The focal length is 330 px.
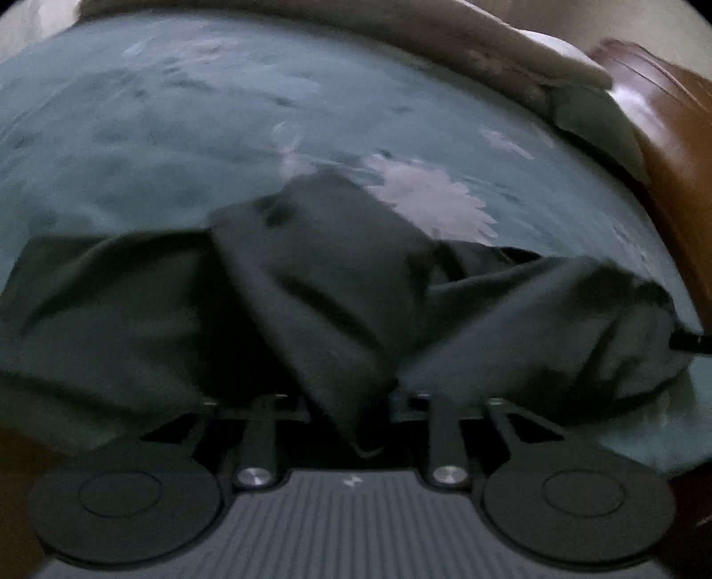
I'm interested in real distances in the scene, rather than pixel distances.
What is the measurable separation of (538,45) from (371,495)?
1.166 meters

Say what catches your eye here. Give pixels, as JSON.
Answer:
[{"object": "garment", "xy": [329, 276]}]

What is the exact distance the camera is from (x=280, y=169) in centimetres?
26.6

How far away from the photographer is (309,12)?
673 mm

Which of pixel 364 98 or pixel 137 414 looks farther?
pixel 364 98

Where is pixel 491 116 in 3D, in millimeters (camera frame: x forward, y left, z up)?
(578, -292, 378)

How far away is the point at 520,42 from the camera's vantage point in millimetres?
683

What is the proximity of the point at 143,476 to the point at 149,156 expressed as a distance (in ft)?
0.910

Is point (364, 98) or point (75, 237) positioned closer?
point (75, 237)

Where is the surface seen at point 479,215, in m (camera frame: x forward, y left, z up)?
(0.328, -0.135, 0.086)

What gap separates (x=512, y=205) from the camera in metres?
0.372

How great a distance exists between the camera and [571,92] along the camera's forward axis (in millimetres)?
728

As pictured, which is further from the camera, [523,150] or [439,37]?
[439,37]

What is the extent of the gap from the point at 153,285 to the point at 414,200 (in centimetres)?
23.4

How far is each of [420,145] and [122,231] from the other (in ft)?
1.123

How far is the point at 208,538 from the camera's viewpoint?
0.040 metres

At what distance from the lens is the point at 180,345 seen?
159 mm

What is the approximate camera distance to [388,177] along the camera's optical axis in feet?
1.018
